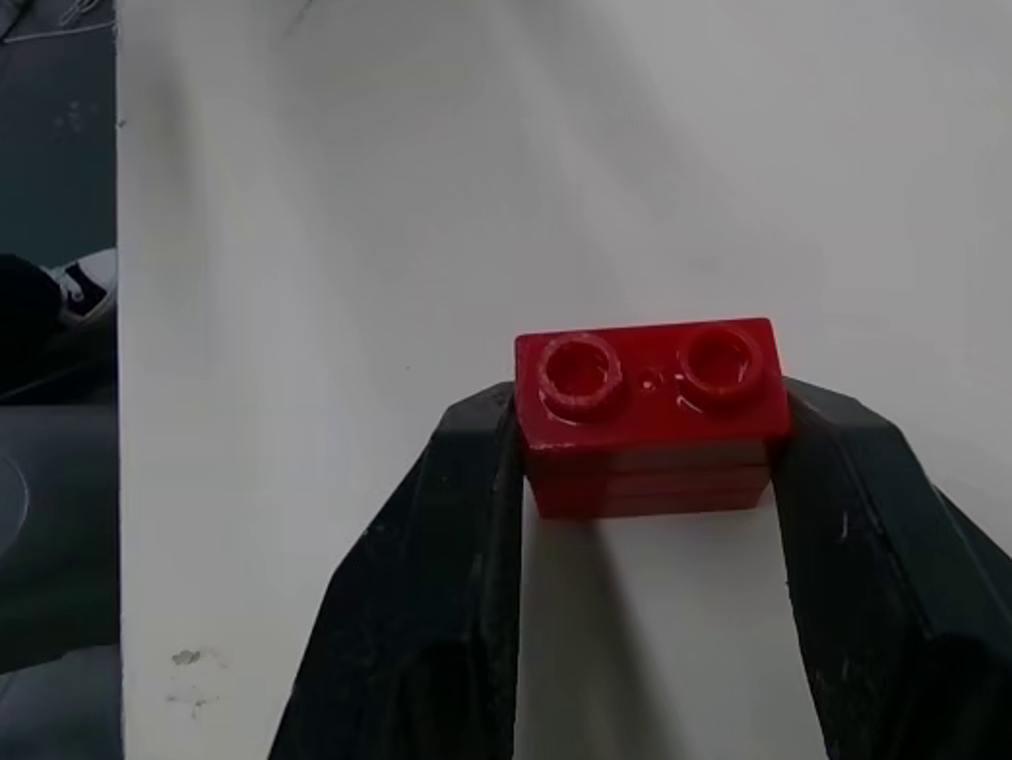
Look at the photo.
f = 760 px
How wide is the small red brick, for grasping purposes, in centimetres? Use a full sentence.
The width of the small red brick is 3 centimeters.

